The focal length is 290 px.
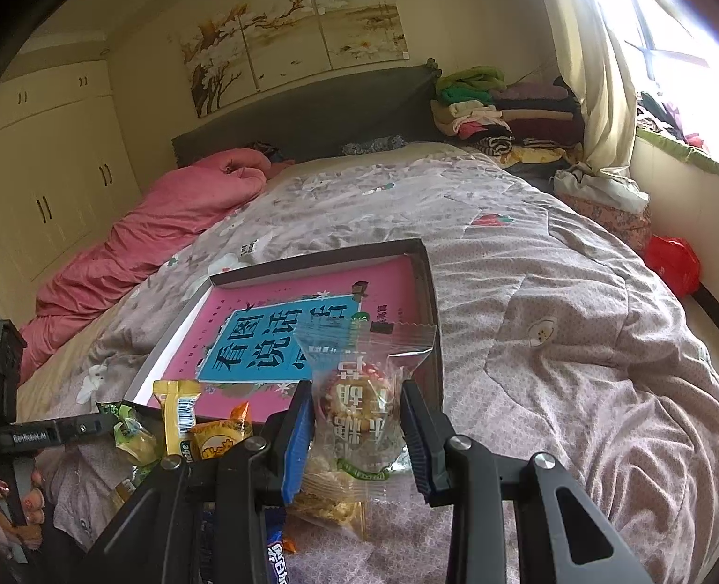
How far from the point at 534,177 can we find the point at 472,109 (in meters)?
0.52

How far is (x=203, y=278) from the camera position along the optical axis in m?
0.44

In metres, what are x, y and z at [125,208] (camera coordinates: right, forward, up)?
(-2.237, 2.004, 0.864)

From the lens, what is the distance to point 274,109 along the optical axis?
176.8cm

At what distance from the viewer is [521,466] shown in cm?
6.2

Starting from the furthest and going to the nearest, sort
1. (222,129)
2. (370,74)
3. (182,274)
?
(222,129), (370,74), (182,274)

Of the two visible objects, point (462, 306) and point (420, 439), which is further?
point (462, 306)

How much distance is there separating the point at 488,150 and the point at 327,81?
125.3 centimetres

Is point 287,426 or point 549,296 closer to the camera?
point 287,426

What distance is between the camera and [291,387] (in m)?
0.22

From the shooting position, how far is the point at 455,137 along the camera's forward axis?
4.813ft

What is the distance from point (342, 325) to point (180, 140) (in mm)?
2698

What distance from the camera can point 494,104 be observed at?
4.239 ft

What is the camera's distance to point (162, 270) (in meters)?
0.57

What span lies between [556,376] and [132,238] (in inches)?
36.22

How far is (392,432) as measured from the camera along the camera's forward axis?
0.10 meters

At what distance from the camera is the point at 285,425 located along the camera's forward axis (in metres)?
0.08

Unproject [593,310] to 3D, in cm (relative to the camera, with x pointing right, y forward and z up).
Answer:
(20.2, 18.7, -1.1)

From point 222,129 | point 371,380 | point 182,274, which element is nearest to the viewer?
point 371,380

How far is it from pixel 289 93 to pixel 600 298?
2.25 metres

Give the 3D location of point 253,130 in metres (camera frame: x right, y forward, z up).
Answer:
(-0.797, 1.832, 1.243)

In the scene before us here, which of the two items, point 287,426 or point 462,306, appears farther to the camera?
point 462,306

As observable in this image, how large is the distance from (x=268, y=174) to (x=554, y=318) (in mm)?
1561
